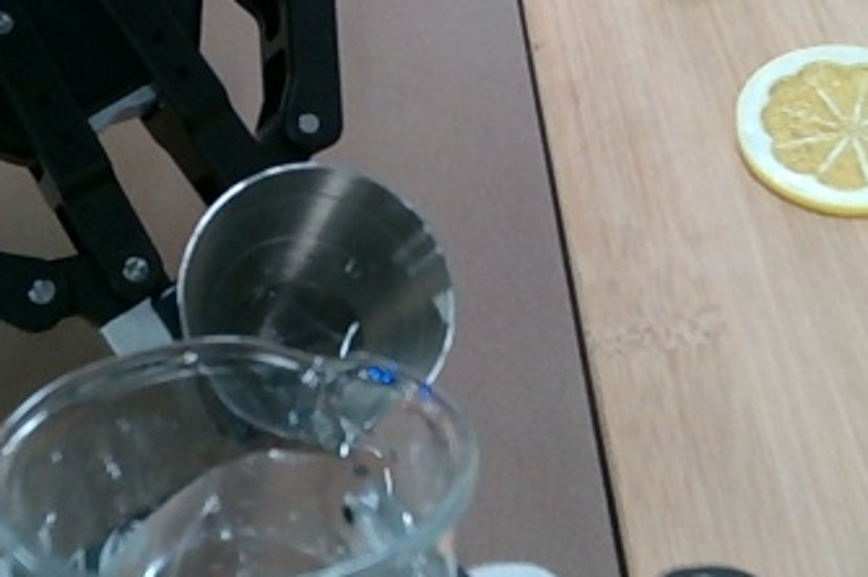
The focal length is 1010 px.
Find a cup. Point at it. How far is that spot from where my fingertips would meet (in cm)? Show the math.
Where the fingertips would meet: pixel (278, 513), depth: about 16.4 cm
Cup: pixel (219, 518), depth: about 14.2 cm
Forward = object depth - fingertip depth = 14.2 - 16.4 = -2.2 cm
Right of the fingertips: about -0.7 cm
Down from the fingertips: about -0.7 cm
Distance = sqrt(forward^2 + right^2 + down^2) = sqrt((-2.2)^2 + (-0.7)^2 + (-0.7)^2) = 2.4 cm
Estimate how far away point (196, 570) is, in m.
0.13
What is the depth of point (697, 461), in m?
0.24
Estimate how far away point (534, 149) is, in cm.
33.2
